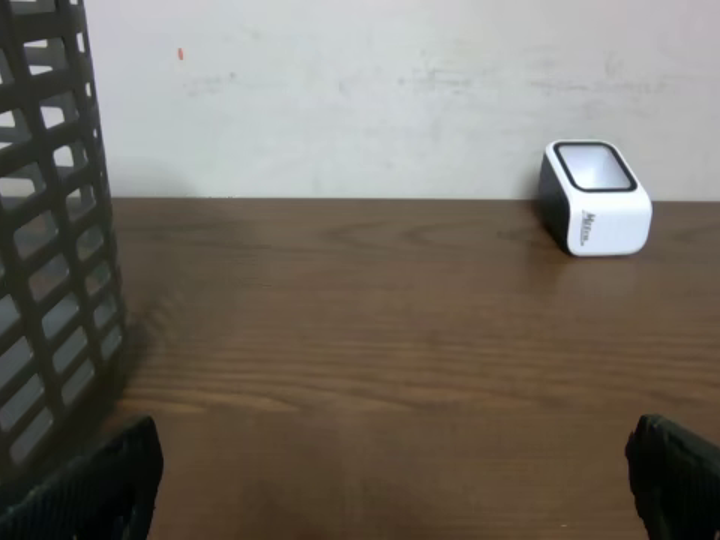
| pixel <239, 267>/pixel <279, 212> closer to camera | pixel <239, 267> |
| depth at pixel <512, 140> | 0.59 m |
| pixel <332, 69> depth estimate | 0.55 m |
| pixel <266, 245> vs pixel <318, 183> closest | pixel <266, 245> |
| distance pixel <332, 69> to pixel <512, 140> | 0.23 m |
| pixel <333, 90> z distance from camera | 0.56 m |
